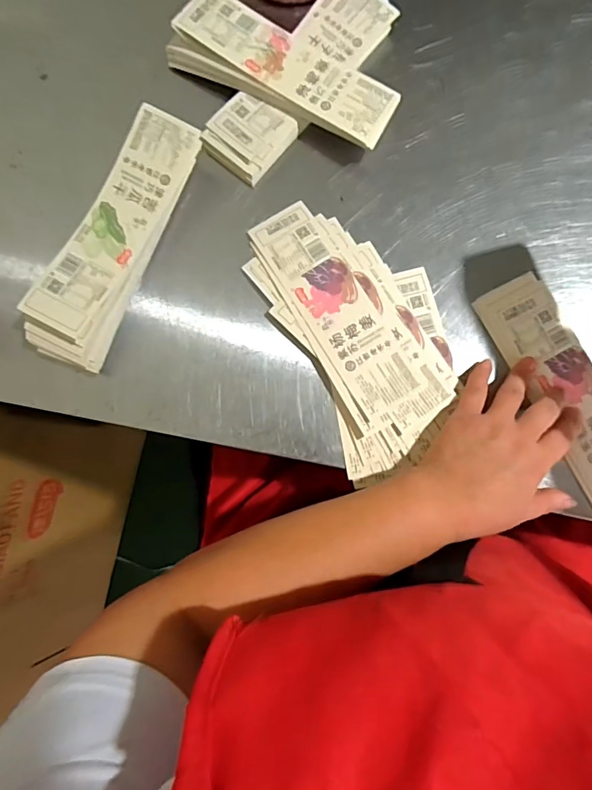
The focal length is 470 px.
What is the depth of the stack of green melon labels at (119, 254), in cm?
33.5
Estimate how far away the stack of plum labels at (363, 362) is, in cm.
36.3
